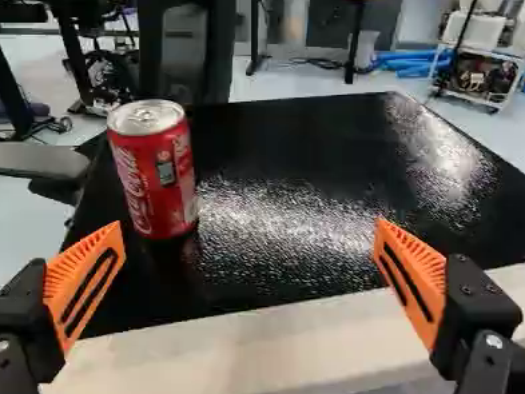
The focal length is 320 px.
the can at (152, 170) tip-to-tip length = 11 cm
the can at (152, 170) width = 6 cm
